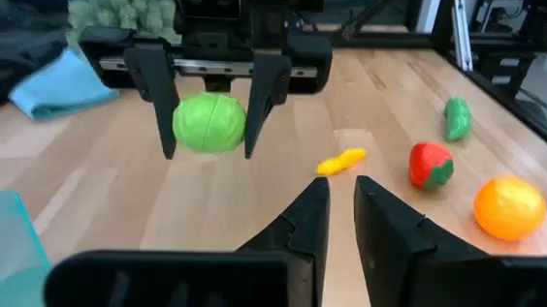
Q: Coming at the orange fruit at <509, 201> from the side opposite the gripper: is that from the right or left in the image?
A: right
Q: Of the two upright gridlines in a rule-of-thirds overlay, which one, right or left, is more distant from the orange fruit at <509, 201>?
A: left
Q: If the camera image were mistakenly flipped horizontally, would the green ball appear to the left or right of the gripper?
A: right
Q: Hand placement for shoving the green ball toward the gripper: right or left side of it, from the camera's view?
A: left
